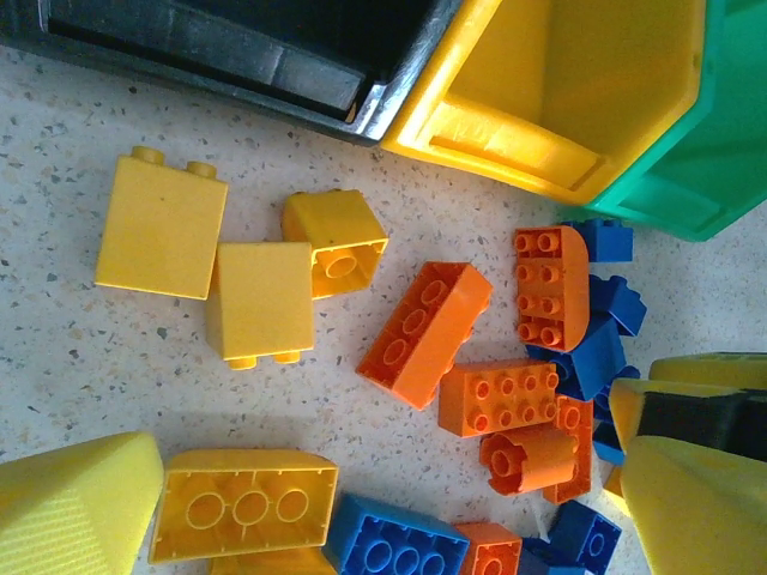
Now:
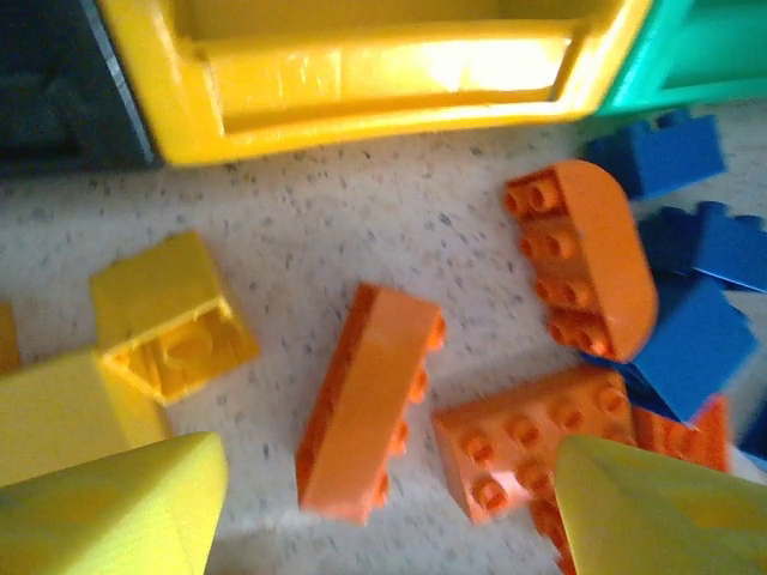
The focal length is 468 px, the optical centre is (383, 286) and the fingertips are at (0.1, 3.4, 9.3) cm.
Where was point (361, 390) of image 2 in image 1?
[440, 326]
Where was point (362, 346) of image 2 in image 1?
[449, 297]
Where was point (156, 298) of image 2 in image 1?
[344, 225]
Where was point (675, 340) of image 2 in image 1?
[590, 349]
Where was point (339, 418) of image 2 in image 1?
[424, 341]
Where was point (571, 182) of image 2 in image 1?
[568, 239]
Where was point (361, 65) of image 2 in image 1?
[505, 136]
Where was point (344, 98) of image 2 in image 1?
[486, 150]
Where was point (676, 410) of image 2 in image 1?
[584, 392]
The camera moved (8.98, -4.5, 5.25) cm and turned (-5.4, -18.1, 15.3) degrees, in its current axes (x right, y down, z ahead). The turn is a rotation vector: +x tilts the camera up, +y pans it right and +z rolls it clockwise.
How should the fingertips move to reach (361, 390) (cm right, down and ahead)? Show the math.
In image 1: (440, 326)
Lens distortion: small
Without the rotation = (440, 326) rotated by (5.4, 18.1, -15.3) degrees = (603, 245)
Parallax in x = 603 - 361 = 242 px
Pixels from centre = 603 - 383 = 220 px
Depth = (focal length * move right - pixels from centre * move ahead) / parallax = (468 * 8.98 - 220 * 5.25) / 242 = (4202.64 - 1155) / 242 = 3047.64 / 242 = 12.6 cm
Right of the camera = (x - centre x) * depth / focal length = (361 - 383) * 12.6 / 468 = -0.6 cm
Down from the camera = (y - centre y) * depth / focal length = (390 - 286) * 12.6 / 468 = 2.8 cm
From the fingertips = (right, down, depth) - fingertips = (-0.6, 2.8, 12.6) - (0.1, 3.4, 9.3) = (-0.7, -0.6, 3.3) cm
Between the fingers? no
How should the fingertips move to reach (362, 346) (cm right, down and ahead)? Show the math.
In image 1: (449, 297)
Lens distortion: small
Without the rotation = (449, 297) rotated by (5.4, 18.1, -15.3) degrees = (606, 211)
Parallax in x = 606 - 362 = 244 px
Pixels from centre = 606 - 383 = 223 px
Depth = (focal length * move right - pixels from centre * move ahead) / parallax = (468 * 8.98 - 223 * 5.25) / 244 = (4202.64 - 1170.75) / 244 = 3031.89 / 244 = 12.4 cm
Right of the camera = (x - centre x) * depth / focal length = (362 - 383) * 12.4 / 468 = -0.6 cm
Down from the camera = (y - centre y) * depth / focal length = (346 - 286) * 12.4 / 468 = 1.6 cm
From the fingertips = (right, down, depth) - fingertips = (-0.6, 1.6, 12.4) - (0.1, 3.4, 9.3) = (-0.7, -1.8, 3.1) cm
Between the fingers? no
